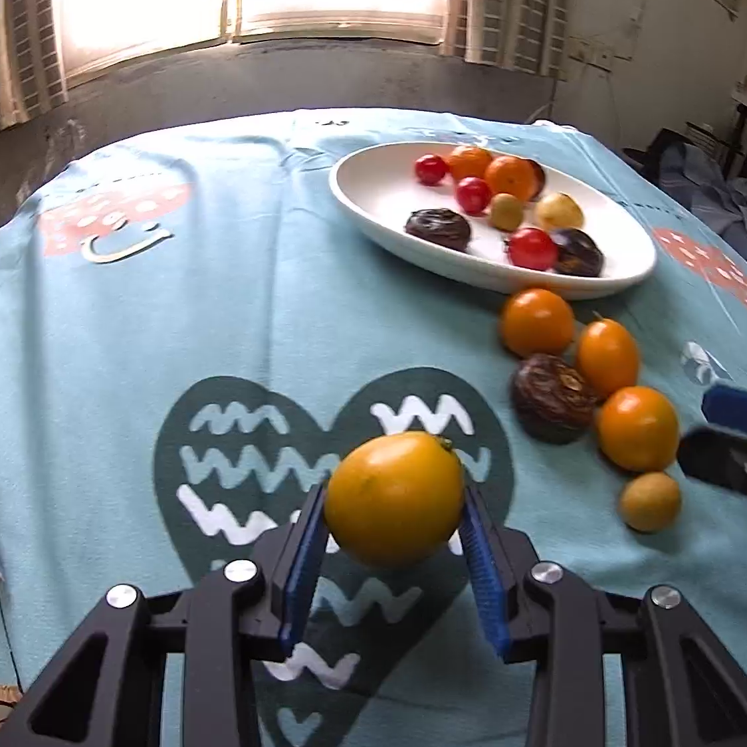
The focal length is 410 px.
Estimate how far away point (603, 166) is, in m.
0.449
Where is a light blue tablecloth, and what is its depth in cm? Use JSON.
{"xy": [125, 340], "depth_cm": 17.9}
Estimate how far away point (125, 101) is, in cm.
69.6
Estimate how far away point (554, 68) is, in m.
0.735
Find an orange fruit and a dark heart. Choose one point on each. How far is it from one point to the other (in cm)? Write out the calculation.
Orange fruit: at (393, 496), depth ≈ 9.8 cm
Dark heart: at (233, 473), depth ≈ 14.5 cm
Difference across the image ≈ 6.1 cm
Depth difference = 14.5 - 9.8 = 4.7 cm
Straight-line distance = sqrt(difference across the image^2 + depth difference^2) = sqrt(6.1^2 + 4.7^2) = 7.7 cm
